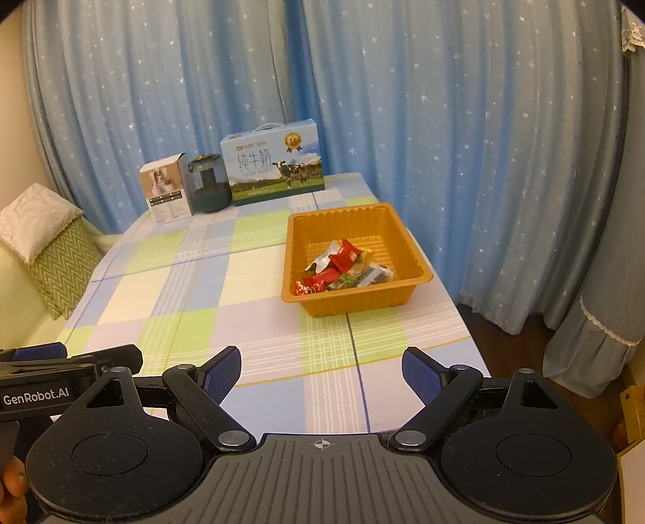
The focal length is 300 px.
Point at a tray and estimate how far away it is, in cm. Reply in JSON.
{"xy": [419, 278], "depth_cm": 41.0}
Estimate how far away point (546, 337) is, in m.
1.189
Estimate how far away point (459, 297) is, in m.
1.372
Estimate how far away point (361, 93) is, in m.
0.847
